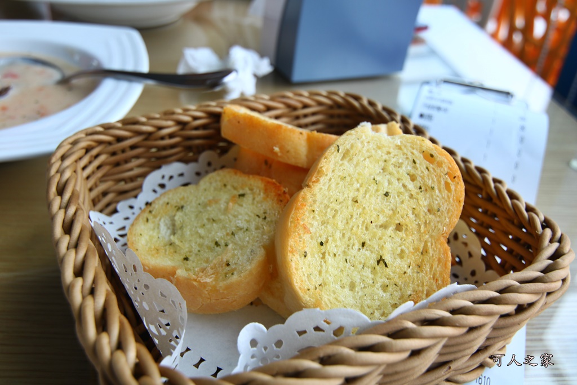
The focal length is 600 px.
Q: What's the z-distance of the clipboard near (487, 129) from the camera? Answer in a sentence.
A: Seen from the camera, the clipboard near (487, 129) lies at a depth of 43.4 centimeters.
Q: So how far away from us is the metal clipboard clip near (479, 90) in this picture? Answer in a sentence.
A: The metal clipboard clip near (479, 90) lies at roughly 47.4 centimeters from the camera.
